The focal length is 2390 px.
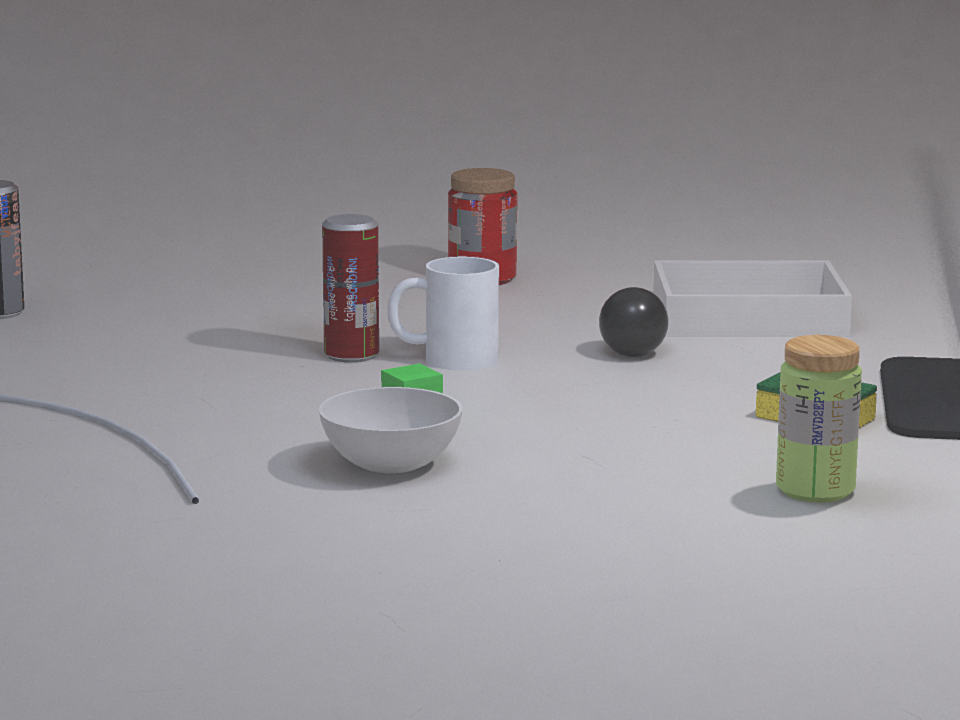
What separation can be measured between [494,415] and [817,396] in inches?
13.78

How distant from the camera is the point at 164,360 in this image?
2.275m

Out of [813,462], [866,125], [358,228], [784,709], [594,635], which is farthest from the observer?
[866,125]

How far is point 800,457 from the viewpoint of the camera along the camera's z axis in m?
1.894

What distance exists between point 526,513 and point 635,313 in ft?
1.402

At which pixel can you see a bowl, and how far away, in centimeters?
[390, 415], 203.2 centimeters

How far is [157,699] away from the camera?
1543 mm

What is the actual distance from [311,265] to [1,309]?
374 mm

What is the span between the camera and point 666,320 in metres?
2.275

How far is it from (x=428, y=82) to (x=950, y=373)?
1.670 metres

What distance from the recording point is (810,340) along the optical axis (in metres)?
1.905

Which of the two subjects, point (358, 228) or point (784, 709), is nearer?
point (784, 709)

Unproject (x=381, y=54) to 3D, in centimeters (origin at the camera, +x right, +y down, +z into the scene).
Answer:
(-16.4, -51.0, 399.1)

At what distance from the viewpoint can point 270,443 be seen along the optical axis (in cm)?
204.0

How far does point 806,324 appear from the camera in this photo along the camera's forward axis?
236.0cm

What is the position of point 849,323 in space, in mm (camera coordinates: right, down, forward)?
(365, -36, 2360)

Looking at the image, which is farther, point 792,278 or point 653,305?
point 792,278

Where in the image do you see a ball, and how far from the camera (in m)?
(633, 322), 2.256 m

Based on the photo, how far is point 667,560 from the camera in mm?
1782
